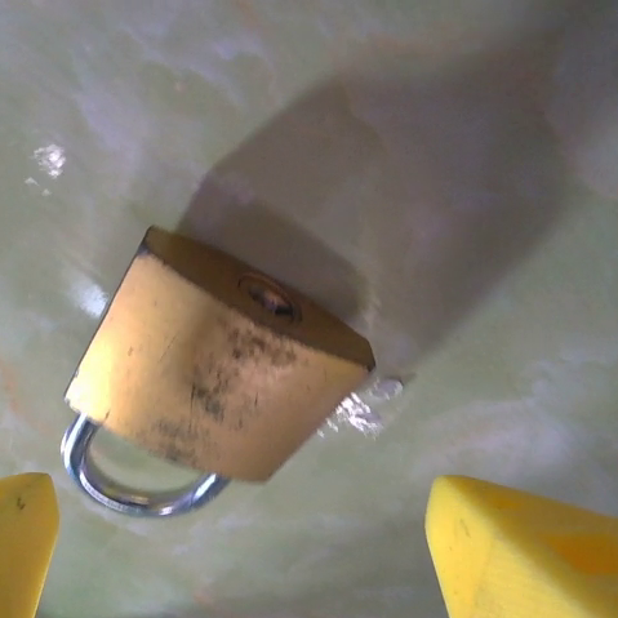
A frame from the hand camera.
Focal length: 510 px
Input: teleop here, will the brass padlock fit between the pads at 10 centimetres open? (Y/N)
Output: Y
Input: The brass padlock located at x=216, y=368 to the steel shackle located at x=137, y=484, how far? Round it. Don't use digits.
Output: six centimetres
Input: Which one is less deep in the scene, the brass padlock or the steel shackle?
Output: the brass padlock
